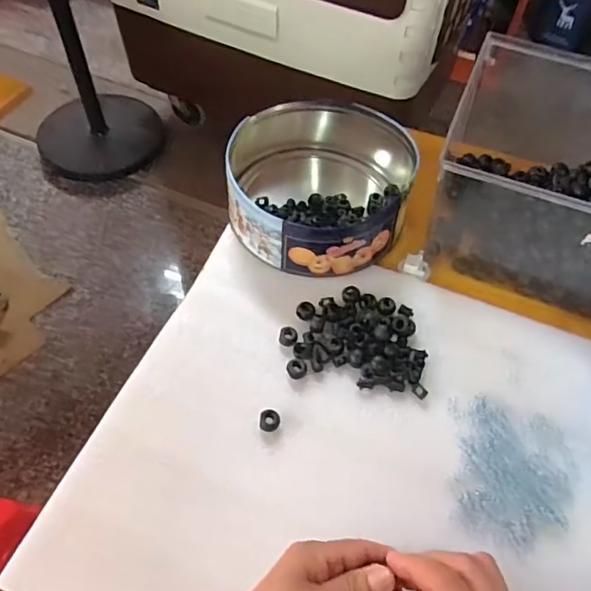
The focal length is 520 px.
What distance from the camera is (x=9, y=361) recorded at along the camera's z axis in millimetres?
1050

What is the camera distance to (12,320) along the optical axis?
3.562 ft

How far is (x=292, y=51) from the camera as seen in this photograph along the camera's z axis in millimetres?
999

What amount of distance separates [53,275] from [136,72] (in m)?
0.511

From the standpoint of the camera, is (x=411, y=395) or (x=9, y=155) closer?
(x=411, y=395)

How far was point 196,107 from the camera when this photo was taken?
122.0 cm

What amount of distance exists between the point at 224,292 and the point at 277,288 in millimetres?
53

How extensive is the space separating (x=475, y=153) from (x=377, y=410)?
1.163ft

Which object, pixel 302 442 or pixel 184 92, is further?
pixel 184 92

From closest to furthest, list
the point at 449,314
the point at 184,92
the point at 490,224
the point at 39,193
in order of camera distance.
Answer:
1. the point at 449,314
2. the point at 490,224
3. the point at 184,92
4. the point at 39,193

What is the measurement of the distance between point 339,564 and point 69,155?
4.438 ft

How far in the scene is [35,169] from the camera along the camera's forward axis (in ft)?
4.606

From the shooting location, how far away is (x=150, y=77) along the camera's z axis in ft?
3.994

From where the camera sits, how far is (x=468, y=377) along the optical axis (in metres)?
0.467

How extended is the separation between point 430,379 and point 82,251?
982 mm

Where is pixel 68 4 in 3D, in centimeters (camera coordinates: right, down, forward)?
(-100.5, -129.0, 231.6)

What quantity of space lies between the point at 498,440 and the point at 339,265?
0.678 ft

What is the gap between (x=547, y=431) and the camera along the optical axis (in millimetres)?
441

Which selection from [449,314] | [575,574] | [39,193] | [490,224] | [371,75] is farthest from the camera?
[39,193]

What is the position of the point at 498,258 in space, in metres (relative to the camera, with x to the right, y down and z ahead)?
(0.216, -0.039, 0.556)

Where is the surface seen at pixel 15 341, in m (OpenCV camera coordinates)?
(-0.570, 0.093, 1.063)

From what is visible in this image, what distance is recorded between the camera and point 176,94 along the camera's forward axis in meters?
1.229

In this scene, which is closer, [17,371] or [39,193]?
[17,371]
